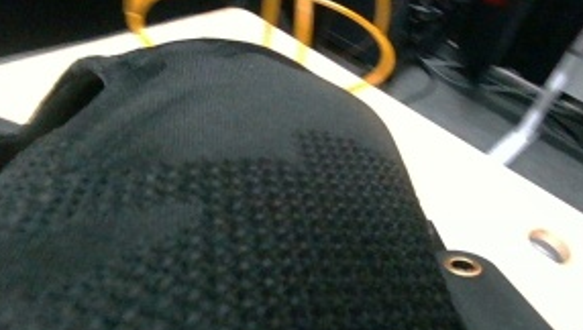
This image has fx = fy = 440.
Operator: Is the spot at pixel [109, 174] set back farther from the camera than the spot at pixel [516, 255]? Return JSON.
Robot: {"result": false}
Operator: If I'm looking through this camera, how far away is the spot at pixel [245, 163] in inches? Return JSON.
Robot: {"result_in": 2.6}
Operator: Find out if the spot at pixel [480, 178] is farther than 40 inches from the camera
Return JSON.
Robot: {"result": false}
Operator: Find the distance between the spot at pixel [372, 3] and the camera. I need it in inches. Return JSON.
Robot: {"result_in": 61.6}
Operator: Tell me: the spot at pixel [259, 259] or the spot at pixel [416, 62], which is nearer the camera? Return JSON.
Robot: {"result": "spot at pixel [259, 259]"}
